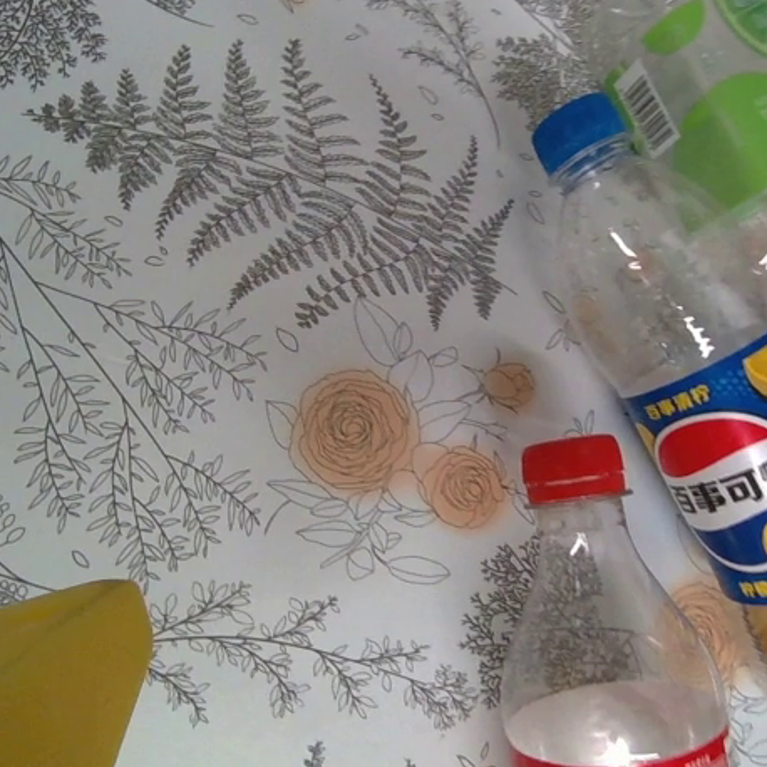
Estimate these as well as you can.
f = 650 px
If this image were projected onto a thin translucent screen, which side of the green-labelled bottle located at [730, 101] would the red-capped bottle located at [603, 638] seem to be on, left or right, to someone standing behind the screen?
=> right
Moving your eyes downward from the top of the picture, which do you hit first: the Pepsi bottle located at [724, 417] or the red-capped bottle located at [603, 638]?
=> the Pepsi bottle
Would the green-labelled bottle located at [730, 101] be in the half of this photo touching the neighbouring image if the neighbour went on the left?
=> no
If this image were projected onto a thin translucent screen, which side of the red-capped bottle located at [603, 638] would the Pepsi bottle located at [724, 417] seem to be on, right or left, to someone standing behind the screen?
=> left
